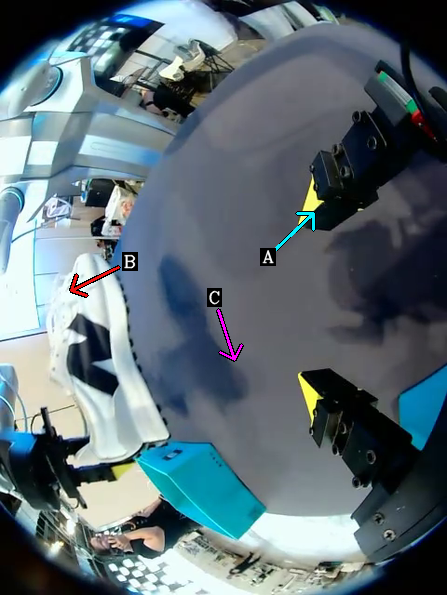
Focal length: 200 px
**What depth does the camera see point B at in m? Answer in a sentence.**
Looking through the camera, point B is about 0.187 metres away.

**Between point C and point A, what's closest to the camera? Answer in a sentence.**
Depth-wise, of point C and point A, the nearer is point A.

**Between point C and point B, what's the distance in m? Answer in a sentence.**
In the real scene, point C and point B are separated by 0.259 metres, point to point.

